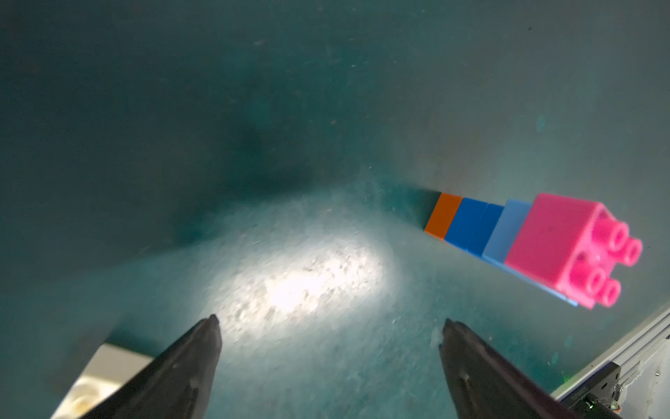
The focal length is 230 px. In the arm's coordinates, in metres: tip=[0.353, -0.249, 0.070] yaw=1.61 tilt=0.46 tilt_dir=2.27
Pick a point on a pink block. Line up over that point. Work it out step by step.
Pink block: at (571, 245)
Where the gripper would land: (299, 272)
Gap right in the image ≈ 0.078 m
Gap up in the image ≈ 0.038 m
Image right, in the arm's axes = (cos(yaw), sin(yaw)) = (cos(1.61), sin(1.61)) = (-0.039, 0.999)
Image up, in the arm's axes = (-sin(yaw), cos(yaw)) = (-0.999, -0.039)
Move = gap right * image right + gap up * image up = 0.078 * (-0.039, 0.999) + 0.038 * (-0.999, -0.039) = (-0.041, 0.076) m
Target = tip + move = (0.353, -0.249) + (-0.041, 0.076) = (0.312, -0.173) m
Distance to move = sqrt((-0.041)^2 + 0.076^2) = 0.086 m
Lined up to begin with (within 0.02 m)? 0.086 >= 0.02, so no
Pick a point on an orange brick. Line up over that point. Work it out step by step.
Orange brick: at (447, 204)
Where the gripper would land: (299, 272)
Gap right in the image ≈ 0.105 m
Gap up in the image ≈ 0.036 m
Image right, in the arm's axes = (cos(yaw), sin(yaw)) = (cos(1.61), sin(1.61)) = (-0.039, 0.999)
Image up, in the arm's axes = (-sin(yaw), cos(yaw)) = (-0.999, -0.039)
Move = gap right * image right + gap up * image up = 0.105 * (-0.039, 0.999) + 0.036 * (-0.999, -0.039) = (-0.040, 0.103) m
Target = tip + move = (0.353, -0.249) + (-0.040, 0.103) = (0.313, -0.146) m
Distance to move = sqrt((-0.040)^2 + 0.103^2) = 0.110 m
Lined up to begin with (within 0.02 m)? 0.110 >= 0.02, so no
